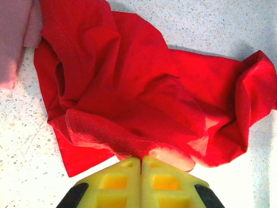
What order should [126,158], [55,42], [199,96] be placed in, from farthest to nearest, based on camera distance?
[199,96] > [55,42] > [126,158]

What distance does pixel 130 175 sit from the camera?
69mm

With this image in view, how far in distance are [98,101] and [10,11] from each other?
0.130 metres

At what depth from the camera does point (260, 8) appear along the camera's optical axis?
392 millimetres

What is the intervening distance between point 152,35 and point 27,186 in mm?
268

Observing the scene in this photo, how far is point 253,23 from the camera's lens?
38.5 cm

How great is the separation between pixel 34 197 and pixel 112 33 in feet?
0.772

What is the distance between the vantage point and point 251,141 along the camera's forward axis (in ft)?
1.329

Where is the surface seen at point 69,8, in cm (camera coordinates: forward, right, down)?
(19.8, -8.1, -11.2)

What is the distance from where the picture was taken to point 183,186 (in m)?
0.061

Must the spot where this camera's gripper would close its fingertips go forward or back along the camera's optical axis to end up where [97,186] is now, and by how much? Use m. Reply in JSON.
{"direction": "back", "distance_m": 0.032}

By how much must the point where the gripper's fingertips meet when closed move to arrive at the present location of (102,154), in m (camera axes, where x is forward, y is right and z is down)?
(0.155, -0.055, 0.040)

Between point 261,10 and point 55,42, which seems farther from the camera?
point 261,10

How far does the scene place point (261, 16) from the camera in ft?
1.295

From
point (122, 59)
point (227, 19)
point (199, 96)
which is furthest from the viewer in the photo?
point (227, 19)

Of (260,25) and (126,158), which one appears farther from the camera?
(260,25)

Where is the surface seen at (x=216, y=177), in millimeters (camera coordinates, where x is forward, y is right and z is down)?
(359, 168, 157)

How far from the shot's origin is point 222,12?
0.341m

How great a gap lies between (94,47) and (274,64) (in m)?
0.463

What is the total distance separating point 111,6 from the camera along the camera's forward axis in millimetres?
245

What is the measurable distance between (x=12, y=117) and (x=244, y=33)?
0.458 meters

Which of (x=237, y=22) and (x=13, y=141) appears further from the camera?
(x=237, y=22)

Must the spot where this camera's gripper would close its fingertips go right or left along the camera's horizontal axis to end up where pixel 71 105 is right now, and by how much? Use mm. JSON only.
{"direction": "left", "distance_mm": 82}

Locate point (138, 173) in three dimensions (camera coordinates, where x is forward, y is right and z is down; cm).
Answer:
(7.1, 0.0, 2.9)

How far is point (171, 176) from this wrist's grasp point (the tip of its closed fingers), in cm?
2.7

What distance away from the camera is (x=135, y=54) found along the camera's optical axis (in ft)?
0.784

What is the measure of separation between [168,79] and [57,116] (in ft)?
0.546
